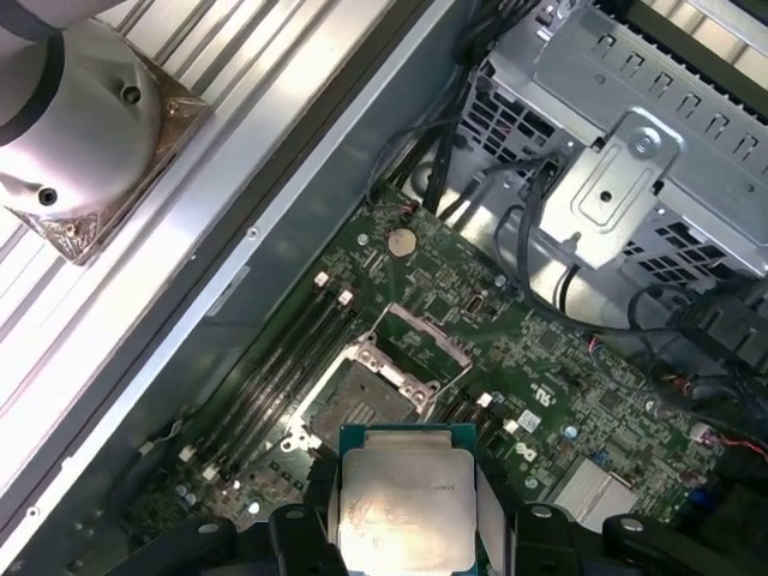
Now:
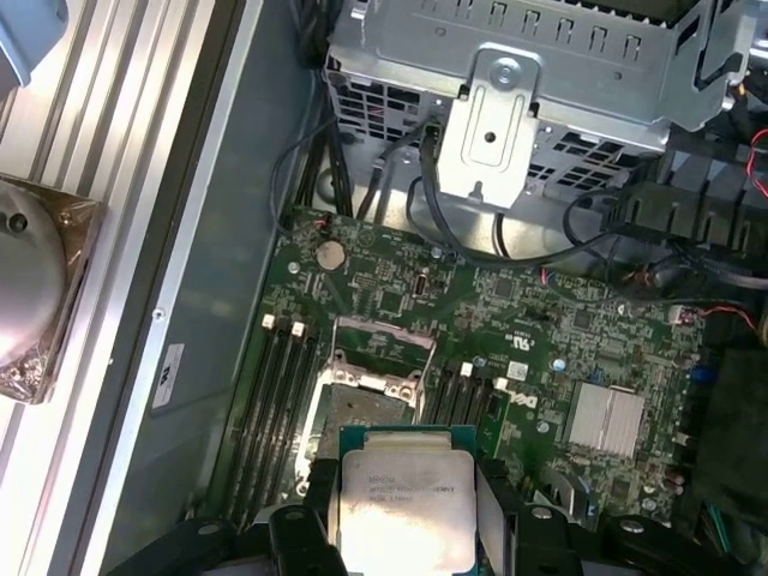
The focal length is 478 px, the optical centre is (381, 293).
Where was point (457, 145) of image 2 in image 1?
[572, 191]
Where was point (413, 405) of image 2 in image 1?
[420, 411]
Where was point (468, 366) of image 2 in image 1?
[487, 398]
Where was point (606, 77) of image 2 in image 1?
[738, 185]
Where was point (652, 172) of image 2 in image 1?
[743, 291]
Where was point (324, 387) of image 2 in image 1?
[345, 360]
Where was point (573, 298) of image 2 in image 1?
[608, 376]
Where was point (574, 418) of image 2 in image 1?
[564, 486]
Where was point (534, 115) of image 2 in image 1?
[655, 193]
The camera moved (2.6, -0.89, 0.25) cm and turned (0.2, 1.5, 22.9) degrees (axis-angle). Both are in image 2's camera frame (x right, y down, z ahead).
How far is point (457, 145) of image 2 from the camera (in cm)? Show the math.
In image 1: (572, 191)
Lens distortion: small
With the camera's turn undone = (572, 191) rotated by (-0.2, -1.5, -22.9) degrees = (504, 130)
Parallax in x = 504 - 457 = 47 px
Pixels from centre = 504 - 381 = 123 px
Depth = (focal length × move right - pixels from centre × move ahead) / parallax = (478 × 2.6 - 123 × 0.25) / 47 = (1242.8 - 30.75) / 47 = 1212.05 / 47 = 25.8 cm
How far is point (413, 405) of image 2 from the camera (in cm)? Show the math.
In image 1: (420, 411)
Lens distortion: small
With the camera's turn undone = (420, 411) rotated by (-0.2, -1.5, -22.9) degrees = (451, 390)
Parallax in x = 451 - 413 = 38 px
Pixels from centre = 451 - 381 = 70 px
Depth = (focal length × move right - pixels from centre × move ahead) / parallax = (478 × 2.6 - 70 × 0.25) / 38 = (1242.8 - 17.5) / 38 = 1225.3 / 38 = 32.2 cm
